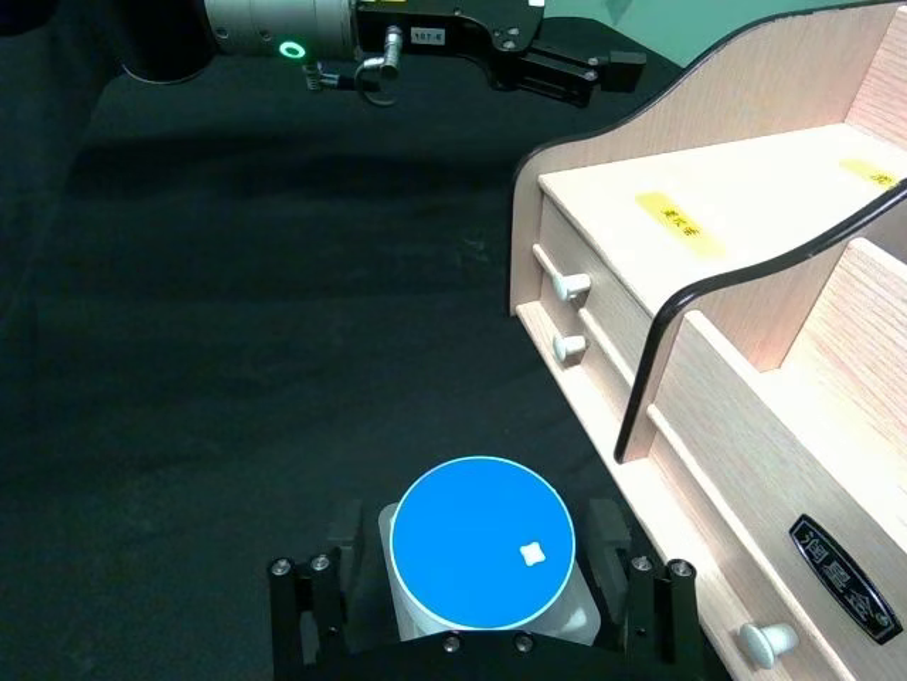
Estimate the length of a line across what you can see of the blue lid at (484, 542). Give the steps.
Real size ≈ 5.4 cm
Opposite edges: (390, 542), (574, 542)
Apparent size = 574 - 390 = 184 px
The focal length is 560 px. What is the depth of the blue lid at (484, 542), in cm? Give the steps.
Distance from the camera = focal length × real size / apparent size = 560 × 5.4 / 184 = 16.4 cm
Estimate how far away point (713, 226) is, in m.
0.221
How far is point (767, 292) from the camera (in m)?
0.180
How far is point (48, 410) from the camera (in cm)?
27.1
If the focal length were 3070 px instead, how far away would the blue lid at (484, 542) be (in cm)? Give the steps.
Distance from the camera = focal length × real size / apparent size = 3070 × 5.4 / 184 = 90.1 cm
